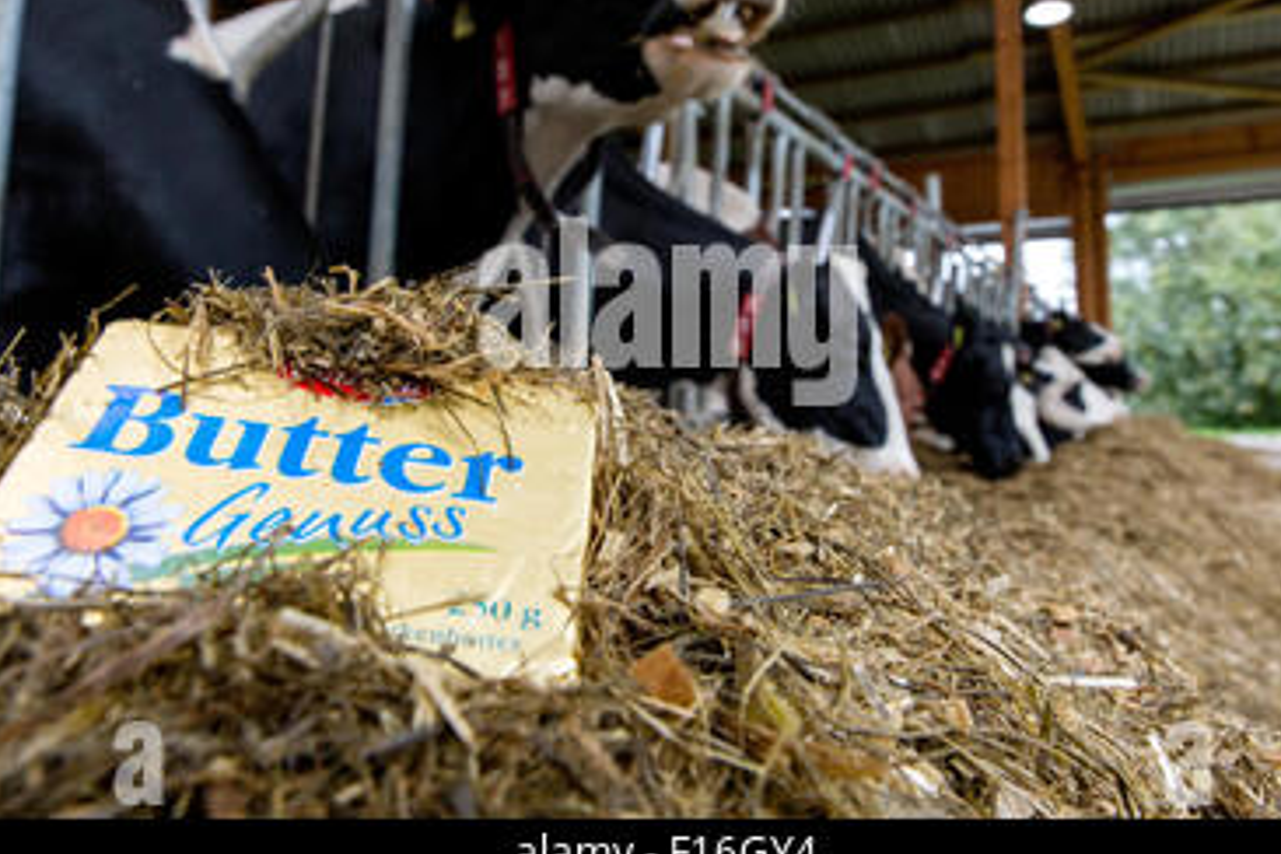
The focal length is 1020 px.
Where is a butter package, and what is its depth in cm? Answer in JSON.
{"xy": [299, 491], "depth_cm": 17.3}
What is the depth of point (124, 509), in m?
0.164
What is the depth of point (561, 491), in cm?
17.9
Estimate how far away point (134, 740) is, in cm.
13.4
